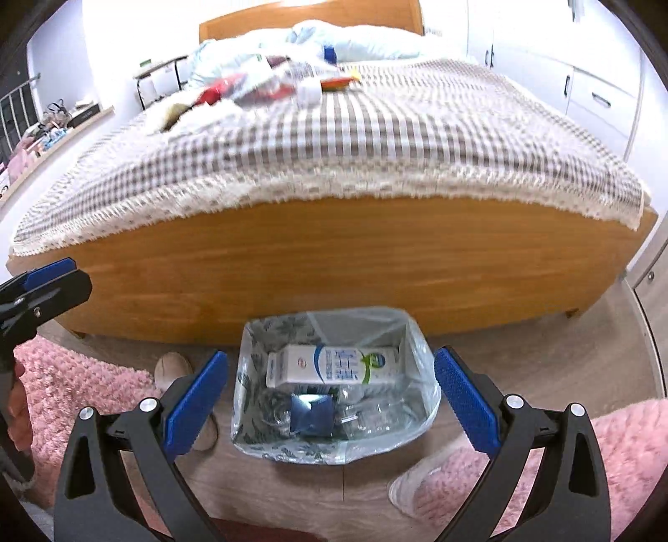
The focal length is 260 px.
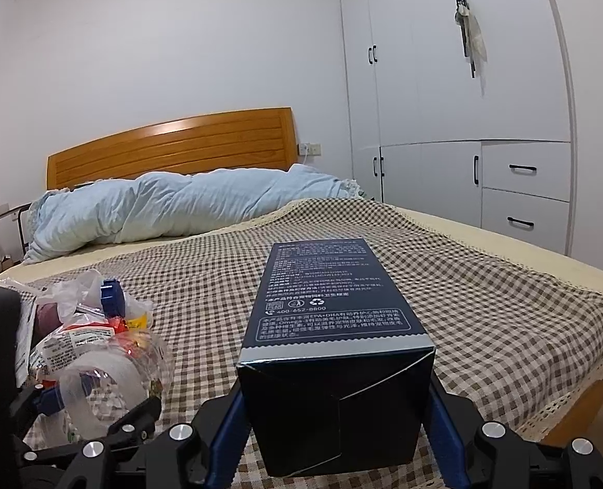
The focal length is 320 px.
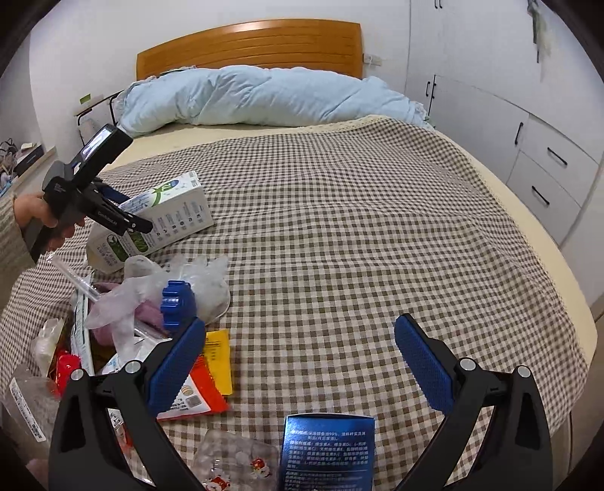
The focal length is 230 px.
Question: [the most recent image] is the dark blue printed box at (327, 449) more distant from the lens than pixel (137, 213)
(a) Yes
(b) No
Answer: b

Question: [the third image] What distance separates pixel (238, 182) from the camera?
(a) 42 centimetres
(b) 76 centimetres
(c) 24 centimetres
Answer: a

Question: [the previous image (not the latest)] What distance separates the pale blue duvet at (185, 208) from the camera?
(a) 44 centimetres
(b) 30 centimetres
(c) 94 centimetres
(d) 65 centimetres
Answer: c

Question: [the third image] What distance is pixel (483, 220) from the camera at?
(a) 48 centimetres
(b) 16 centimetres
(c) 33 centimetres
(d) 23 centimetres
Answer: c

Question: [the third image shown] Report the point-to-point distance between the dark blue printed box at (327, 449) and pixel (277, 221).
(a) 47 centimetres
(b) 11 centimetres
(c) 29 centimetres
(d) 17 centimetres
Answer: c

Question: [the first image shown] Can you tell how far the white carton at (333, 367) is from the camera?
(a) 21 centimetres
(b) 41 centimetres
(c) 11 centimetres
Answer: b

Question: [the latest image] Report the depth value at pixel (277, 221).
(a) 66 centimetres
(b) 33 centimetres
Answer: b

